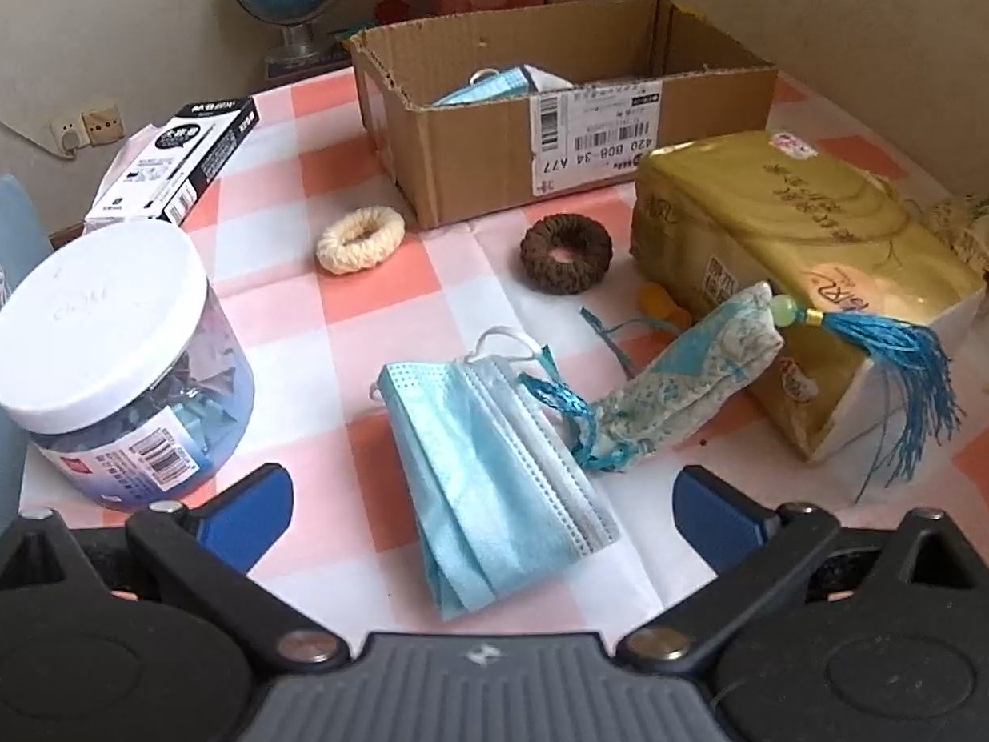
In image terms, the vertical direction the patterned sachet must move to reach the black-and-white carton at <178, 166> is up.
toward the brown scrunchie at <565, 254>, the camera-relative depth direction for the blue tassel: farther
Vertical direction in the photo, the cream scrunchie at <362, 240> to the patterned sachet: down.
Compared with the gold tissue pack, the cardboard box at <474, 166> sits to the left in the photo.
